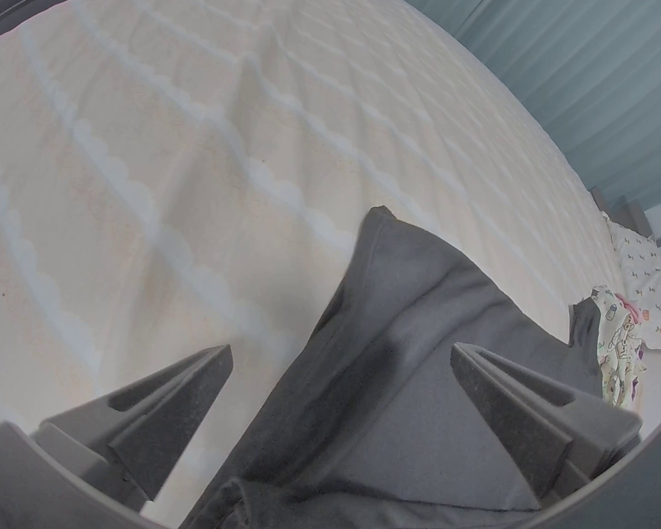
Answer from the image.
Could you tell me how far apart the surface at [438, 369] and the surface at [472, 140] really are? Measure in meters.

0.337 meters

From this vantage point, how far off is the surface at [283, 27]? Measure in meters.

0.219 meters

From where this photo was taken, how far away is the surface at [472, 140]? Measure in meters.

0.309 meters

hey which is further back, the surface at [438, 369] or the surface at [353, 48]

the surface at [353, 48]

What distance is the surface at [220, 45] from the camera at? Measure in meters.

0.174 meters

